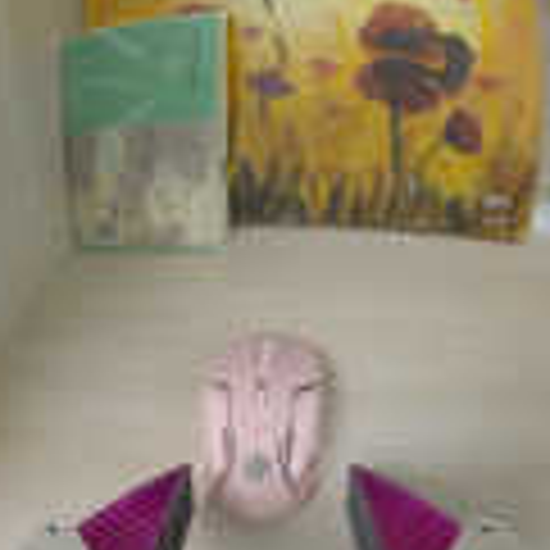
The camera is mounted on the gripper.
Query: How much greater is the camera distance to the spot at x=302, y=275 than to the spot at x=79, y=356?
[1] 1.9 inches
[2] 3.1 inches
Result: 2
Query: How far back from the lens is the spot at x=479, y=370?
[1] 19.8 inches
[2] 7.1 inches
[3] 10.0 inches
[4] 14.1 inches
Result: 3
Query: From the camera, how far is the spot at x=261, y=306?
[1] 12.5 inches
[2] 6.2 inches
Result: 1
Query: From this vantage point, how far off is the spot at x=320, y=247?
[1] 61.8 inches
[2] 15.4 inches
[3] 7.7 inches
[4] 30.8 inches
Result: 2
